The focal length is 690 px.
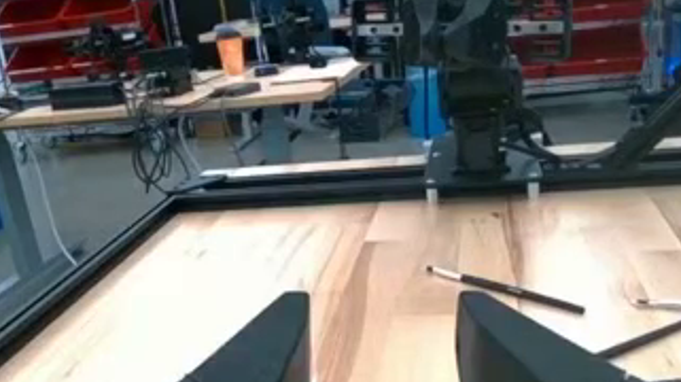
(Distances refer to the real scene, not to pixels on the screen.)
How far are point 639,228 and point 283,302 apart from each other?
58.9cm

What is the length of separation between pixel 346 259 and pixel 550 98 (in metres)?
3.50

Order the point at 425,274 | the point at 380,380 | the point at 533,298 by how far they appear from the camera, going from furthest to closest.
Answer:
the point at 425,274 → the point at 533,298 → the point at 380,380

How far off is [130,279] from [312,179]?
27.8cm

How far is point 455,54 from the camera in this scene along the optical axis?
54.6 cm

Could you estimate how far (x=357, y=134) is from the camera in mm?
2367

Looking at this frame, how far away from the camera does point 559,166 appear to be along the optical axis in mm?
752

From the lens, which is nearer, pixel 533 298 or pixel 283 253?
pixel 533 298

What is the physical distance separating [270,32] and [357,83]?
22.62 inches

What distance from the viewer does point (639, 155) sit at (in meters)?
0.72

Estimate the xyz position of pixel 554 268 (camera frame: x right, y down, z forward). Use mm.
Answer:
(176, 64, 567)

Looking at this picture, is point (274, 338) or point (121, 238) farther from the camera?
point (121, 238)

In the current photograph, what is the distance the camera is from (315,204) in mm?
797

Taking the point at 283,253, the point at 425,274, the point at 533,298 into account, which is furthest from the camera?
the point at 283,253

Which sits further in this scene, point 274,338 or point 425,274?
point 425,274

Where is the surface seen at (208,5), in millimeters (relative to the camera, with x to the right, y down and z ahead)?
(-882, -1238, 4596)

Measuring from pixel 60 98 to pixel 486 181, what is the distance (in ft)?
6.43

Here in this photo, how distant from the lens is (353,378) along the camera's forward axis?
0.45 m

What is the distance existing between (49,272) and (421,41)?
2781mm

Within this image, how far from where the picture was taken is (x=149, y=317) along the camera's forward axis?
0.57 metres

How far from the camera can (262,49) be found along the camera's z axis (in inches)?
103.53

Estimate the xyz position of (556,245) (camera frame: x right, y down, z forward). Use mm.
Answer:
(190, 48, 607)

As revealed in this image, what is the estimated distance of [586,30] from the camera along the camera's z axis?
374.2cm
